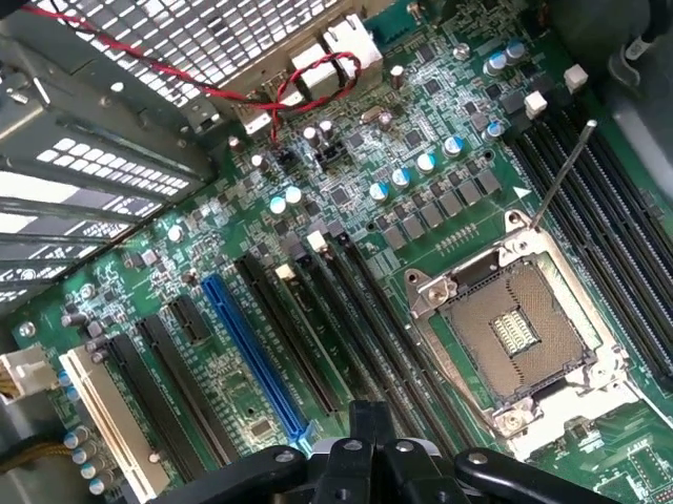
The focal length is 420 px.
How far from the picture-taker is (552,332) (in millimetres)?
197

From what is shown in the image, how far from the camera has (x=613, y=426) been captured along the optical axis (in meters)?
0.197

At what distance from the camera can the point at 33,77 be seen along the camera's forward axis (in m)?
0.107

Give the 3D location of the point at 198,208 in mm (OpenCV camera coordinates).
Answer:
(-72, -25, 216)

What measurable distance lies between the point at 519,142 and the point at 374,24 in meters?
0.088

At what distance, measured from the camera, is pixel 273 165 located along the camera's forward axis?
0.212 meters

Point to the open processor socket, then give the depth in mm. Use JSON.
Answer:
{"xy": [516, 330], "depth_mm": 200}

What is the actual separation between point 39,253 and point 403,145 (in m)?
0.177

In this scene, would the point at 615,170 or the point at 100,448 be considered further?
the point at 100,448

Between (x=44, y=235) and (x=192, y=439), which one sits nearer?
(x=44, y=235)

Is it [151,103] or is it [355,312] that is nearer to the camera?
[151,103]

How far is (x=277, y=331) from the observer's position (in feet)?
0.663

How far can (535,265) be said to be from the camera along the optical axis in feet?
0.643

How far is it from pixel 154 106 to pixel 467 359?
0.181 metres

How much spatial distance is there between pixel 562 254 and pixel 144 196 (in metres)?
0.198

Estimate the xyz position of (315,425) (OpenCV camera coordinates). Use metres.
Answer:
(-0.010, 0.087, 0.211)

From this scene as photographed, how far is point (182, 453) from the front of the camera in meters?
0.210

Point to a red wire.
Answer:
(226,95)

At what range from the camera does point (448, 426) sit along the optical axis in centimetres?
20.2
